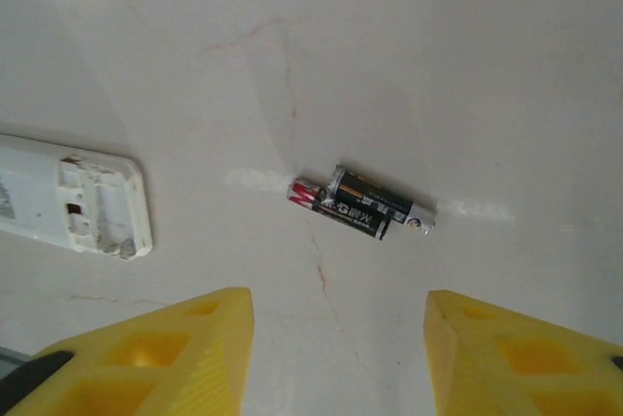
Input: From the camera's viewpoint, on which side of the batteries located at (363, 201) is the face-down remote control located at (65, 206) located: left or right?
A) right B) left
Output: B)
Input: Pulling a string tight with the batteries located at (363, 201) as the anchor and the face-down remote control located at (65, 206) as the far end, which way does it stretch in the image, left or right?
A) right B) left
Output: B)
